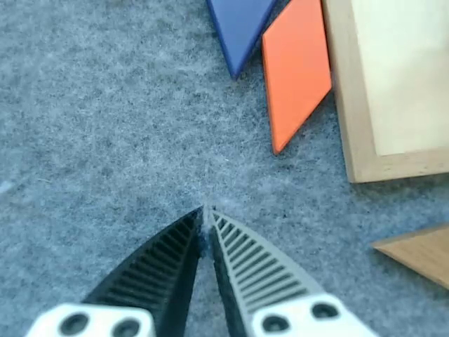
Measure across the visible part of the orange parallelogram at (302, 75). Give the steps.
Actual span ≈ 2.5 cm
Opposite edges: (265, 79), (330, 72)
Span in pixels = √((330 − 265)² + (79 − 72)²) = 65 px
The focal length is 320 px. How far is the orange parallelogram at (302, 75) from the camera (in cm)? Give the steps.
Depth = focal length × actual span ÷ span in pixels = 320 × 2.5 ÷ 65 = 12.3 cm
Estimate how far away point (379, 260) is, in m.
0.13
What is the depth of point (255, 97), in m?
0.13
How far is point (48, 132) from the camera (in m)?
0.14
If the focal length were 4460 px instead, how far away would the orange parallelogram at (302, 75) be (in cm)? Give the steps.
Depth = focal length × actual span ÷ span in pixels = 4460 × 2.5 ÷ 65 = 171.5 cm
